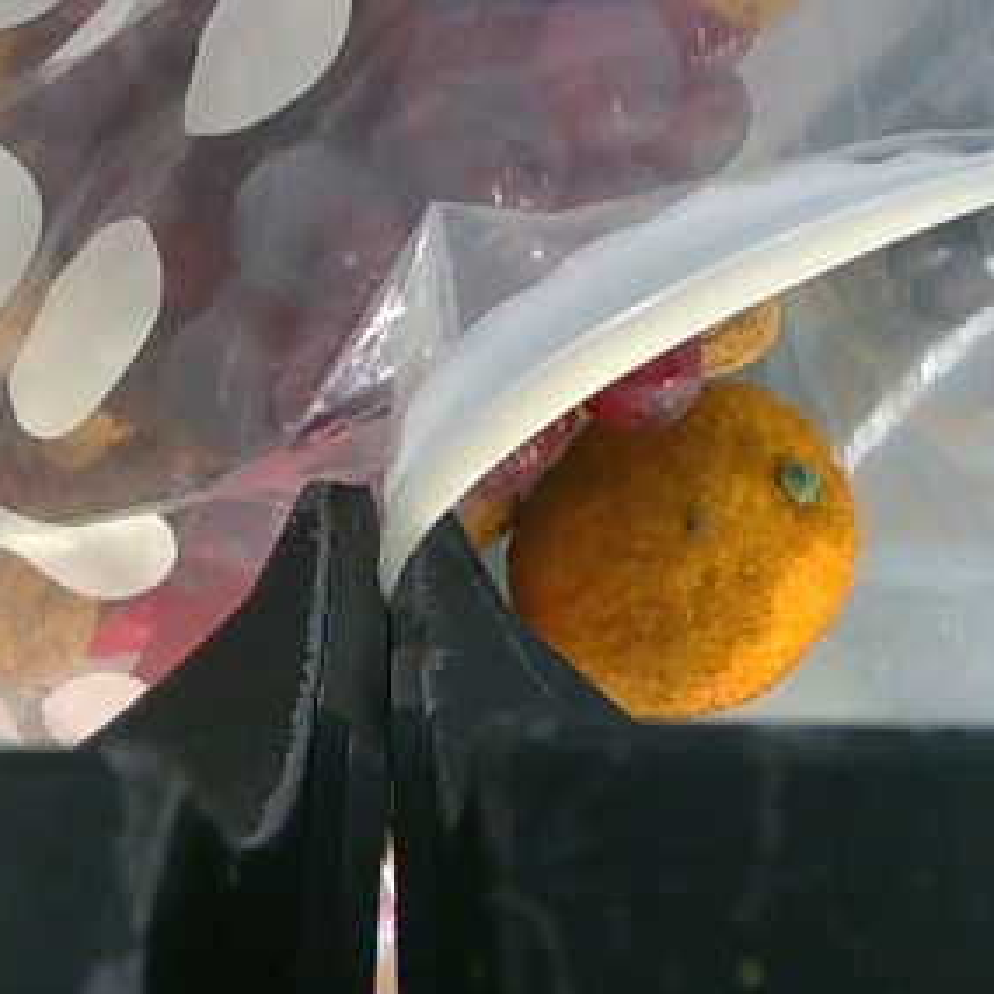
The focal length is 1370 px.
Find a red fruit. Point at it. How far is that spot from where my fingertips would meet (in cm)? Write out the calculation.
Where the fingertips would meet: pixel (380, 511), depth ≈ 14.9 cm
Red fruit: pixel (605, 64), depth ≈ 15.3 cm
Forward = object depth − fingertip depth = 15.3 − 14.9 = 0.4 cm
Right of the fingertips ≈ 2.5 cm
Down from the fingertips ≈ -4.9 cm
Straight-line distance = √(forward² + right² + down²) = √(0.4² + 2.5² + (-4.9)²) = 5.5 cm
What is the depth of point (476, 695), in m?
0.09
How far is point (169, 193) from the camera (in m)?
0.17
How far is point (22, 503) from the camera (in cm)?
18.1
